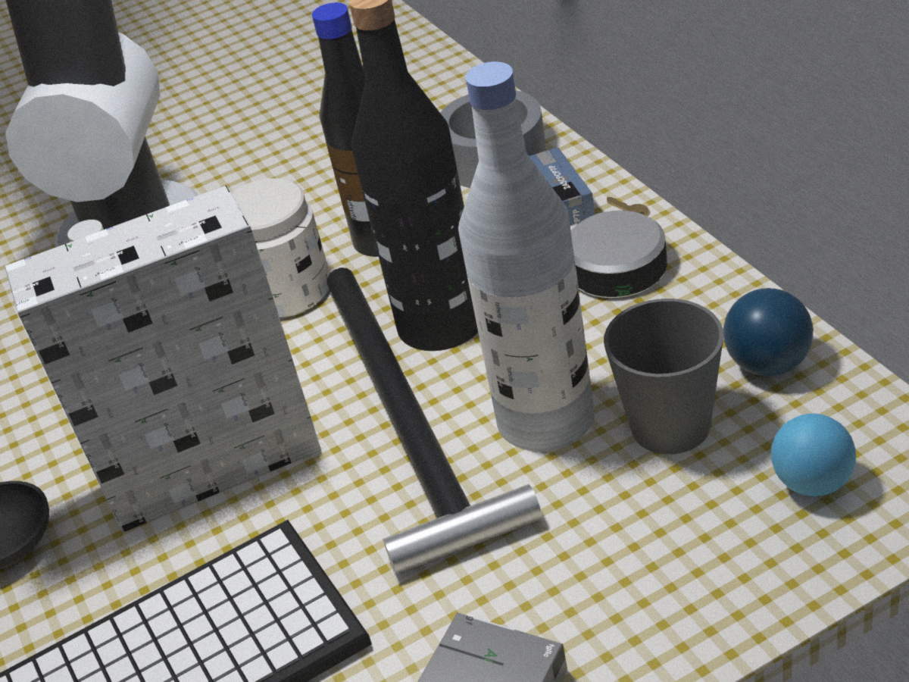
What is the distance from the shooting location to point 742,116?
2837 mm

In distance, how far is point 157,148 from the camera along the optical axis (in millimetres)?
1463

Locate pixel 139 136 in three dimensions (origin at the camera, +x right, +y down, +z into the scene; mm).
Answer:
(-276, -179, 1203)

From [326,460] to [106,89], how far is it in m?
0.382

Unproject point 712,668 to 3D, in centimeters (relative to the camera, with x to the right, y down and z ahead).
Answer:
(16.2, 20.6, 86.3)

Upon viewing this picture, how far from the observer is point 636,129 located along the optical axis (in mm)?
2865

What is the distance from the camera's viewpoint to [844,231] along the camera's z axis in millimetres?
2499

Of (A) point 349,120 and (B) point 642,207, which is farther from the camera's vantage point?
(B) point 642,207

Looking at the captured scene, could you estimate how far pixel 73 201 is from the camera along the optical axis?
1.256m

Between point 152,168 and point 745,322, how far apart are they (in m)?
0.567

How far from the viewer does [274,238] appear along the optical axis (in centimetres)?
115.0

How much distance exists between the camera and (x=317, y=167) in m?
1.382

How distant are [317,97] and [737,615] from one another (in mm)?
816

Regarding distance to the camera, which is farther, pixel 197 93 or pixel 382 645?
pixel 197 93

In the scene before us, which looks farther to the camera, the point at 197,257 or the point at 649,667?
the point at 197,257

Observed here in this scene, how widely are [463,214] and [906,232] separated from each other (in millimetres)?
1739

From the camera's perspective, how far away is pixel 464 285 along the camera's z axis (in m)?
1.110
